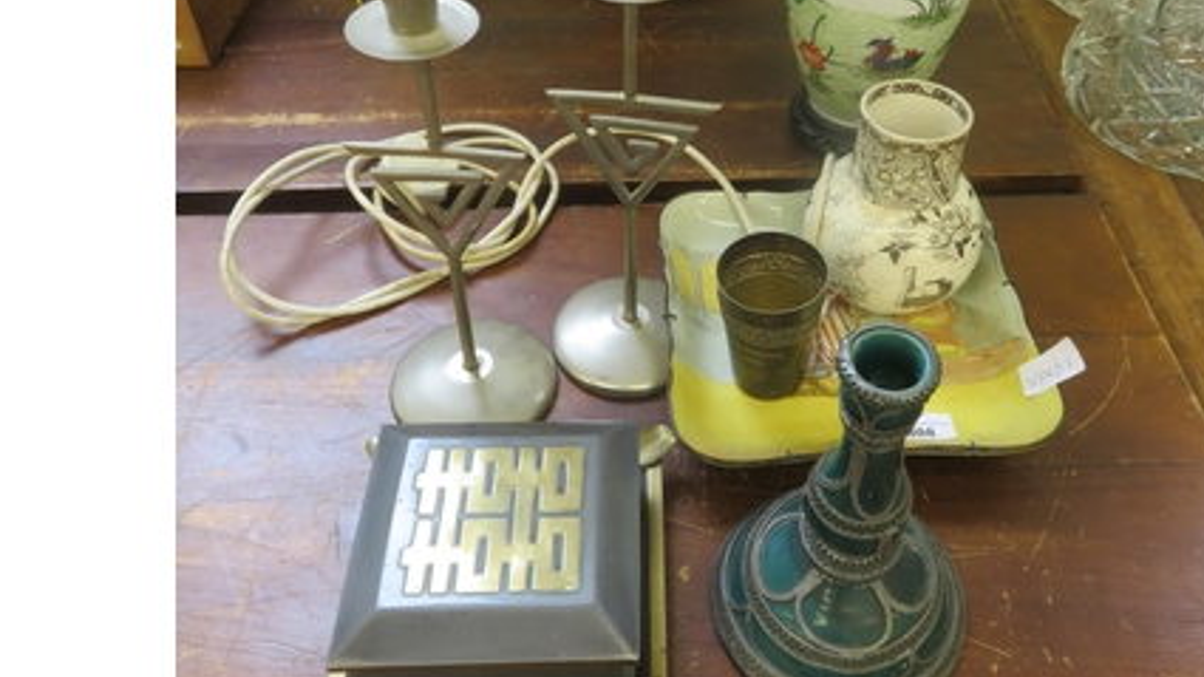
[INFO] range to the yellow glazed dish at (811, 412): 0.686 meters.
